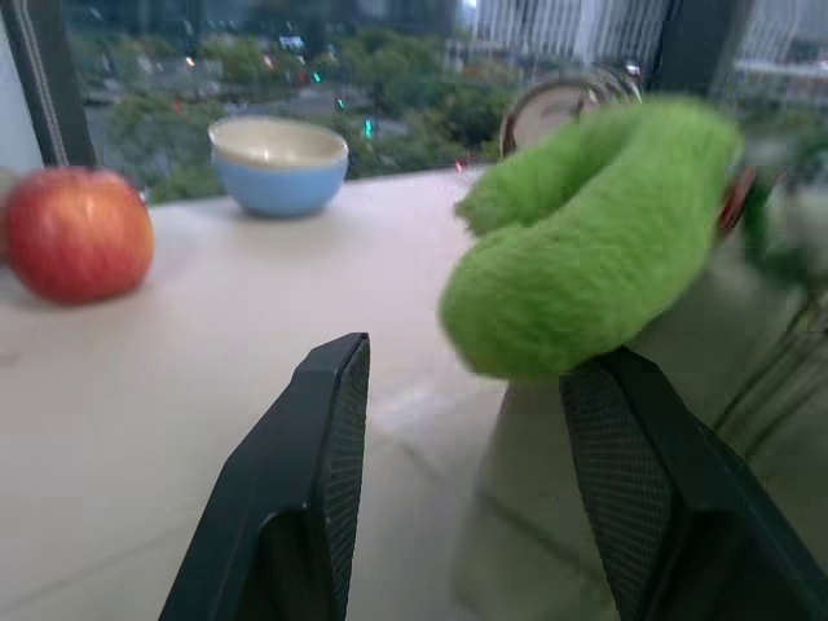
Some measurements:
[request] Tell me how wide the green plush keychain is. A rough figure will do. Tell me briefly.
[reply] 6 cm or so.
